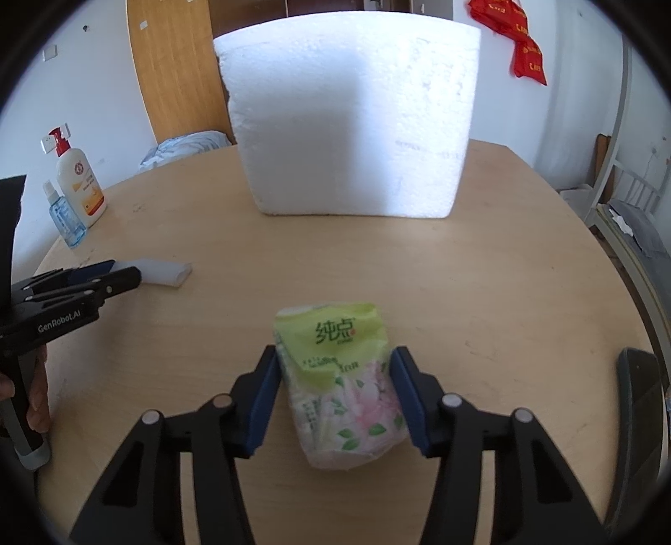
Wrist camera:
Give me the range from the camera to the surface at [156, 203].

approximately 26.9 cm

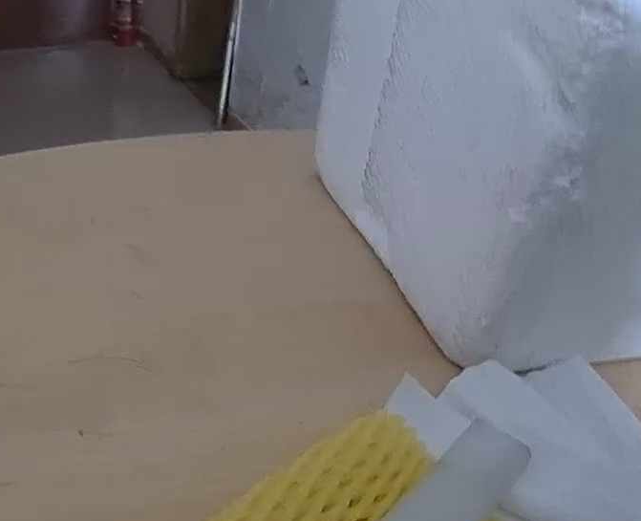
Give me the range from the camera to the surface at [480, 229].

approximately 20.3 cm

